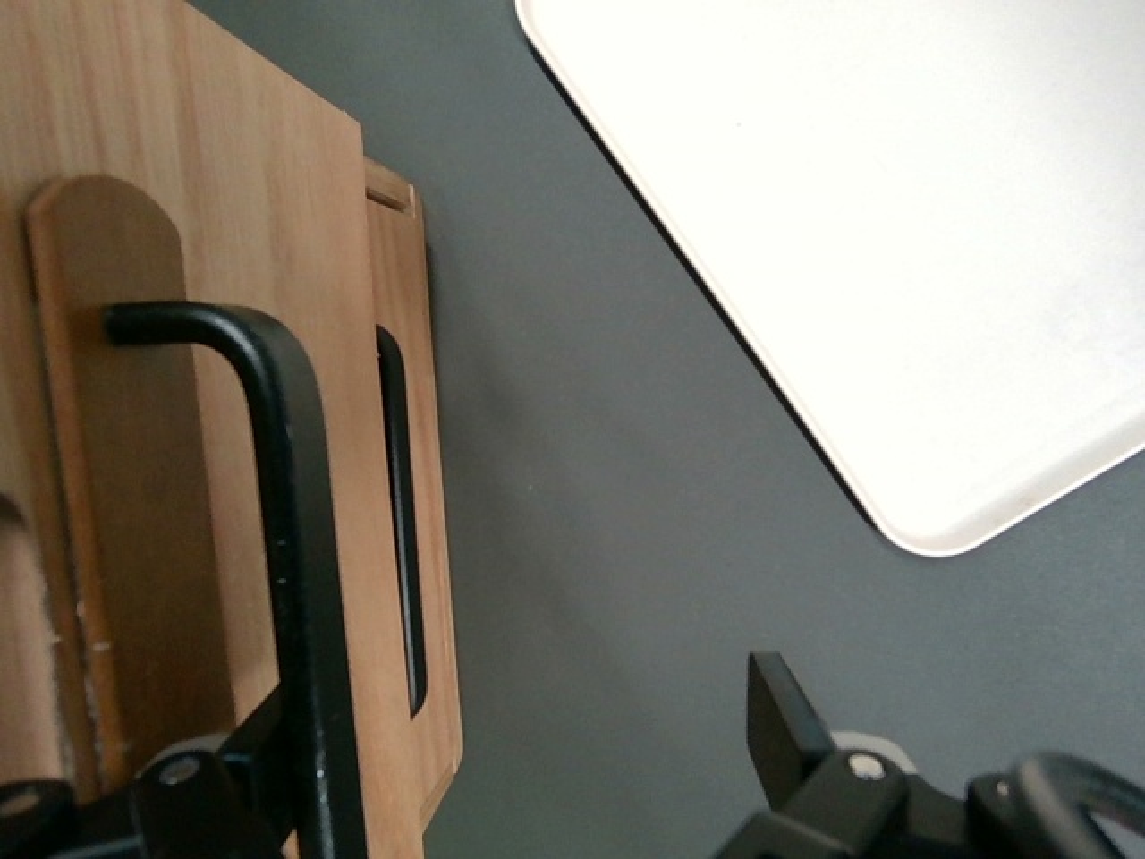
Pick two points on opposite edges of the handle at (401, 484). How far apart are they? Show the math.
True size ≈ 15.7 cm
Opposite edges: (388, 332), (421, 707)
Size in pixels = sqrt((421 - 388)^2 + (707 - 332)^2) = 376 px
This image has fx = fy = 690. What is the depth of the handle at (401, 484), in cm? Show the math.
Depth = focal length * true size / size in pixels = 690 * 15.7 / 376 = 28.8 cm
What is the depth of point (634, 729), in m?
0.411
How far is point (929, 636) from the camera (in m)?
0.374
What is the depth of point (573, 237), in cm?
37.6
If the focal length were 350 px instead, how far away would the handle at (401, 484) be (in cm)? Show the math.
Depth = focal length * true size / size in pixels = 350 * 15.7 / 376 = 14.6 cm
